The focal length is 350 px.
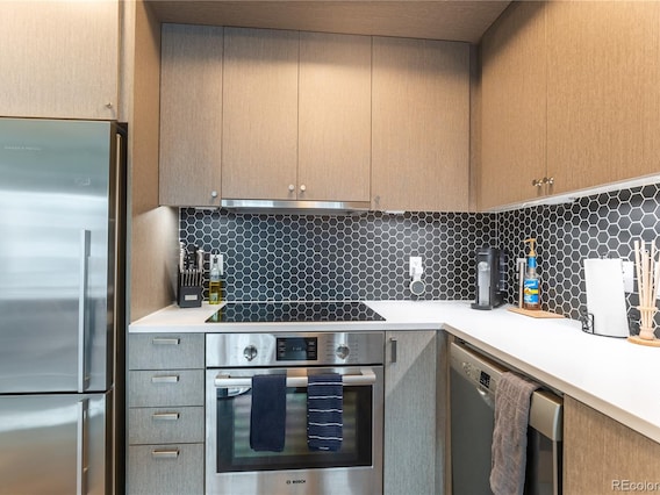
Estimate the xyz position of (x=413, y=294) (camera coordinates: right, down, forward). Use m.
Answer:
(0.52, 0.29, 2.20)

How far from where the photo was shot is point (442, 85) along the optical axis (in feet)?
6.37

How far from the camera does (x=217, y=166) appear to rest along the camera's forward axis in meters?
1.77

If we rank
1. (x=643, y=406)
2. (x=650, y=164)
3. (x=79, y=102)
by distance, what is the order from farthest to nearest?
(x=79, y=102)
(x=650, y=164)
(x=643, y=406)

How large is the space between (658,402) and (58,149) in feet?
6.42

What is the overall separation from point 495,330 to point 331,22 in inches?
64.9

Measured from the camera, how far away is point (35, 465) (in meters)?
1.28

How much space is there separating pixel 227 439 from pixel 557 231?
1.82 meters

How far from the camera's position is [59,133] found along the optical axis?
51.5 inches

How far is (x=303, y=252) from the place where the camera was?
7.00ft

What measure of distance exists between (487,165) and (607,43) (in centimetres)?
74

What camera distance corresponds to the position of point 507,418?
1052 mm

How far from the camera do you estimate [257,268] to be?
2086mm

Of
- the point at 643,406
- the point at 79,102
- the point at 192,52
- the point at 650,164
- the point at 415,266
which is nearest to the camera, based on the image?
the point at 643,406

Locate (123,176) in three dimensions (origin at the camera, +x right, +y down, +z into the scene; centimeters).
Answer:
(-86, -30, 142)

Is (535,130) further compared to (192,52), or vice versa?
(192,52)

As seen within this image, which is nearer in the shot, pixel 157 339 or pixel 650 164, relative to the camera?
pixel 650 164

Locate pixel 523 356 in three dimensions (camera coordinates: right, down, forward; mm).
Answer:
(577, 326, 1071)

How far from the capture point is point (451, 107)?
1.95 meters

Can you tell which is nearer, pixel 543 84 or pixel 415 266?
pixel 543 84

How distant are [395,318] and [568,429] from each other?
0.81m

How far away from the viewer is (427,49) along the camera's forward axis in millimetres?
1931

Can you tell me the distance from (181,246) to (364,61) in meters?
1.45
